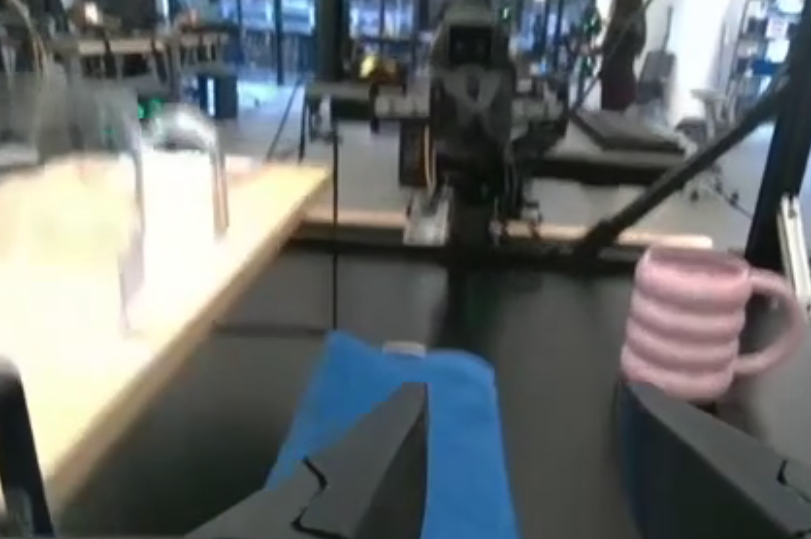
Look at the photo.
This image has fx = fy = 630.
Q1. In this picture, the handle seen at column 771, row 285 is left of the gripper or right?
A1. right

Q2. In this picture, the lilac mug is left of the gripper or right?
A2. right

Q3. How far forward until the jaws are level with the handle seen at column 771, row 285? (in metres)
A3. 0.363 m

Q4. how far is the lilac mug in front of gripper along the direction its pointing
(in metres)
A4. 0.332 m

